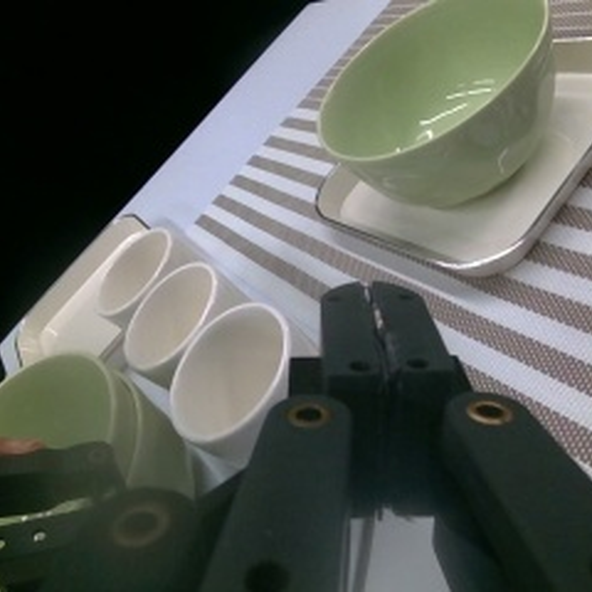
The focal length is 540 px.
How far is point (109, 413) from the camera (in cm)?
22.4
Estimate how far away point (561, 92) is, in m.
0.290
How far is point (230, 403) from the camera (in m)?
0.239
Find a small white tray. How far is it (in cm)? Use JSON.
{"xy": [474, 238], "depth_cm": 26.6}
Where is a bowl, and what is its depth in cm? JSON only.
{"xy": [437, 97], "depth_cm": 31.3}
